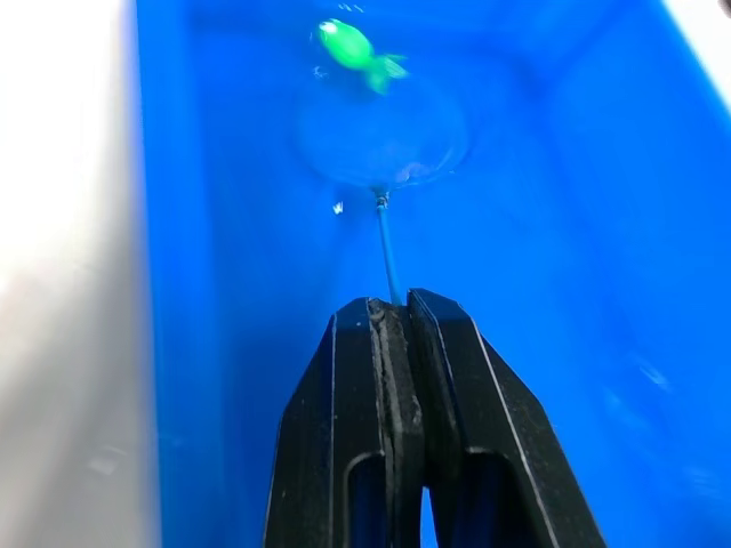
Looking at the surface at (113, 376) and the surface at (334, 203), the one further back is the surface at (334, 203).
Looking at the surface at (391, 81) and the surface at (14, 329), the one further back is the surface at (391, 81).
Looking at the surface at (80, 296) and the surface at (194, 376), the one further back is the surface at (80, 296).
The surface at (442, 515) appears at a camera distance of 0.063 meters.
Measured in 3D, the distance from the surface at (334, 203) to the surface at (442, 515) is 0.119 meters.
